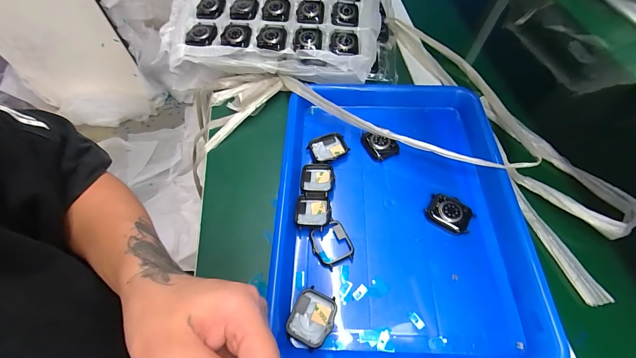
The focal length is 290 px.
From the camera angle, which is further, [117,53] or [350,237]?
[117,53]

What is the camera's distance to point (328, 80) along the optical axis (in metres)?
0.397

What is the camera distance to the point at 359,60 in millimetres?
376

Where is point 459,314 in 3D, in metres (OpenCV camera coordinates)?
(0.134, 0.129, 0.276)

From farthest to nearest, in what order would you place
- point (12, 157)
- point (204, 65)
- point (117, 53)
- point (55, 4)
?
point (117, 53) > point (55, 4) > point (204, 65) > point (12, 157)

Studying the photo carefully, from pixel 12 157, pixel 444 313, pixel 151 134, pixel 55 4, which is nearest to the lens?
pixel 12 157

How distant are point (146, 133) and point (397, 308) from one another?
138.2cm

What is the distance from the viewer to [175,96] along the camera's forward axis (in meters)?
1.404

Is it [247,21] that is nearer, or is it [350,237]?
[350,237]

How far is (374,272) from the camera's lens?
0.293 metres

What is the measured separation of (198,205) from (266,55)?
2.482 feet

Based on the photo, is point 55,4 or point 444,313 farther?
point 55,4

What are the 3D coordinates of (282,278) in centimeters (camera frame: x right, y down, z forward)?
(-3.7, 10.3, 30.0)

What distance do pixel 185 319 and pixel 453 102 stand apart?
39.0 cm

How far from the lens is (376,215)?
1.065 ft

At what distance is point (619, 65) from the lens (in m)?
0.636

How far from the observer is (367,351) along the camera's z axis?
0.844 ft

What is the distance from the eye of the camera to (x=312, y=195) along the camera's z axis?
0.328 m

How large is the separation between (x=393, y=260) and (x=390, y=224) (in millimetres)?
38

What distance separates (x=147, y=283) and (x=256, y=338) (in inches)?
3.34

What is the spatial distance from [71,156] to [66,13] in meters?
1.030

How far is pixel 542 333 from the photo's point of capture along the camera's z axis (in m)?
0.250

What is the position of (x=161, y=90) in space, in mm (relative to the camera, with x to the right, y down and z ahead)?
(-749, -427, 1393)
